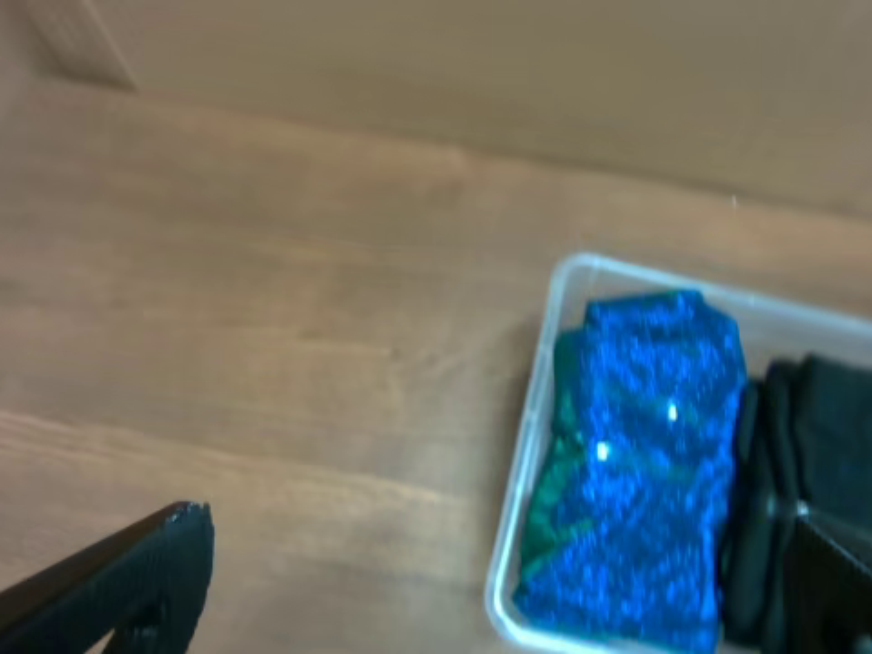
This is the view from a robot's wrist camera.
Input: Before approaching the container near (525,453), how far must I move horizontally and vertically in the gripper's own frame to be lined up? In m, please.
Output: Right 0.020 meters, then down 0.178 meters
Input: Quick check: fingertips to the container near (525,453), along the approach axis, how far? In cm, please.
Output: 25.0 centimeters
